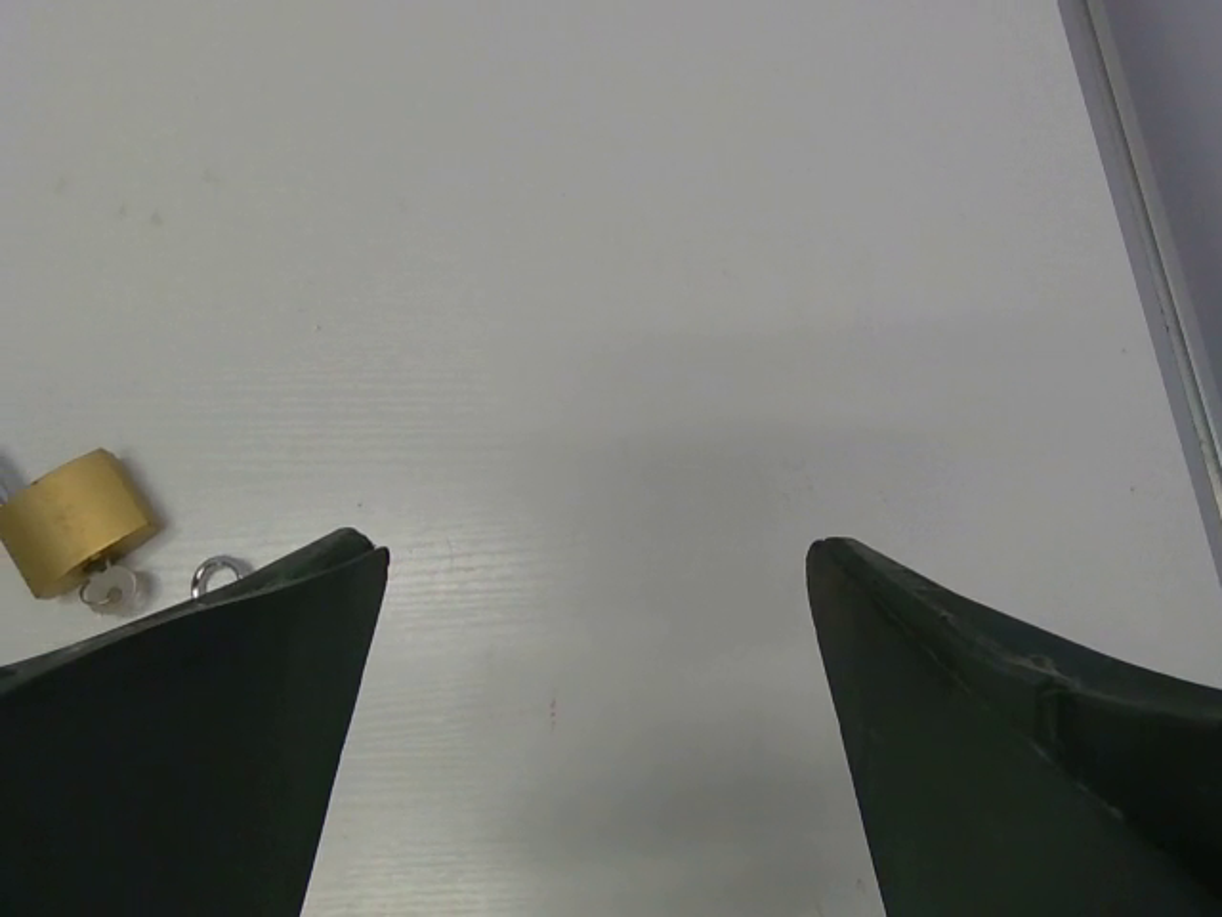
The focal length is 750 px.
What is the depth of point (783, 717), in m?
0.301
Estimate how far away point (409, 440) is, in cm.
32.0
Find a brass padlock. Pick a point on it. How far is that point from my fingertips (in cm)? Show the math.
Where the fingertips would meet: at (593, 546), depth: about 14.9 cm
Brass padlock: at (69, 524), depth: about 28.3 cm
Ahead = object depth - fingertip depth = 28.3 - 14.9 = 13.4 cm
Right of the fingertips: about -20.2 cm
Down from the fingertips: about 0.9 cm
Straight-line distance = sqrt(ahead^2 + right^2 + down^2) = sqrt(13.4^2 + (-20.2)^2 + 0.9^2) = 24.3 cm
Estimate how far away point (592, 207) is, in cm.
35.9
